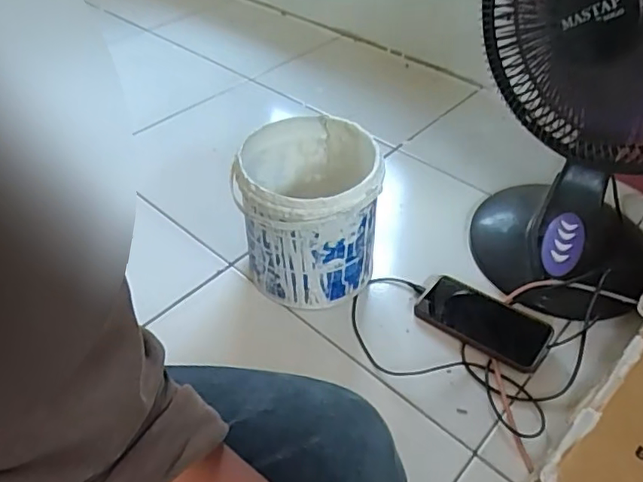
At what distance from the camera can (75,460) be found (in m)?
0.23

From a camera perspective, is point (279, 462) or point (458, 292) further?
point (458, 292)

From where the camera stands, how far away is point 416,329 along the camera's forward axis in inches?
28.94

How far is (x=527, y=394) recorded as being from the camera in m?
0.67

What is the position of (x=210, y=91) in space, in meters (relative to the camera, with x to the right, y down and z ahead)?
(-0.275, -0.371, 1.343)

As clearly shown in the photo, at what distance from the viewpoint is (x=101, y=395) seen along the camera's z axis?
243mm

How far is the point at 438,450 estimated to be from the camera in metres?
0.62

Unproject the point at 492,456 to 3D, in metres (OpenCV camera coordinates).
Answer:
(0.183, 0.230, 0.614)

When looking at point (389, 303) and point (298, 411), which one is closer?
point (298, 411)

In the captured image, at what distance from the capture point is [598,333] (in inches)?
28.77

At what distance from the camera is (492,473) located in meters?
0.60

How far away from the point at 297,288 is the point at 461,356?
22.4 cm

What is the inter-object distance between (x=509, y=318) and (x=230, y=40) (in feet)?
3.08

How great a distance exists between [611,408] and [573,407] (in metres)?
0.04

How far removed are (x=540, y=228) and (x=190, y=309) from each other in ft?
1.68

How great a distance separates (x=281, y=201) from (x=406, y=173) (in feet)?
1.44

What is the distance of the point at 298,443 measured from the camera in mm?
357

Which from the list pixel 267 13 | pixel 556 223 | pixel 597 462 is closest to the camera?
pixel 597 462

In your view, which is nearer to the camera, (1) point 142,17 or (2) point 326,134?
(2) point 326,134

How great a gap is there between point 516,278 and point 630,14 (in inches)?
14.31

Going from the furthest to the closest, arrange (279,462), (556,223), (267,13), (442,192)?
1. (267,13)
2. (442,192)
3. (556,223)
4. (279,462)

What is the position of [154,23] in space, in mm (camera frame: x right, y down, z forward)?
(-461, -600, 1483)

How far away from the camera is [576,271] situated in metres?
0.74
